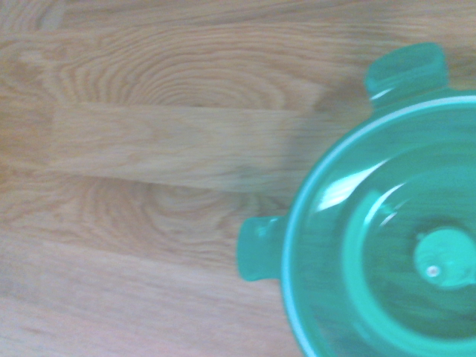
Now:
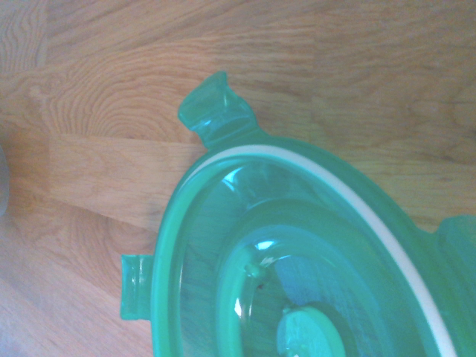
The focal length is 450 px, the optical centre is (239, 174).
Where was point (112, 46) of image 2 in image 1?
[179, 20]
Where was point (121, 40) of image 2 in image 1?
[194, 16]
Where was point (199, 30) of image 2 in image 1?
[304, 17]
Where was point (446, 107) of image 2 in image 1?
out of view
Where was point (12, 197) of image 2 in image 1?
out of view
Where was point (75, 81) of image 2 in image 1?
[112, 49]
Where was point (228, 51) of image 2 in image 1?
[338, 36]
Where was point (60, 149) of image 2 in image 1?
[75, 117]
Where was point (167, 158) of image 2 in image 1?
[251, 124]
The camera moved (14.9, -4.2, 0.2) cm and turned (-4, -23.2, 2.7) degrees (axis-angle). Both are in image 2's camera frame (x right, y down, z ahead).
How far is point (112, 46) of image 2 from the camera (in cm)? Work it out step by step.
Same point in image 1: (179, 20)
Lens distortion: small
Without the rotation = (179, 20) rotated by (4, 23.2, -2.7) degrees = (357, -22)
Shift in x = 357 - 112 = 245 px
Pixels from centre = 357 - 239 = 118 px
Depth = (focal length × move right - pixels from centre × move ahead) / shift = (450 × 14.9 - 118 × 0.2) / 245 = (6705 - 23.6) / 245 = 6681.4 / 245 = 27.3 cm
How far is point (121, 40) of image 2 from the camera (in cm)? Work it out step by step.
Same point in image 1: (194, 16)
Lens distortion: small
Without the rotation = (194, 16) rotated by (4, 23.2, -2.7) degrees = (373, -30)
Shift in x = 373 - 121 = 252 px
Pixels from centre = 373 - 239 = 134 px
Depth = (focal length × move right - pixels from centre × move ahead) / shift = (450 × 14.9 - 134 × 0.2) / 252 = (6705 - 26.8) / 252 = 6678.2 / 252 = 26.5 cm
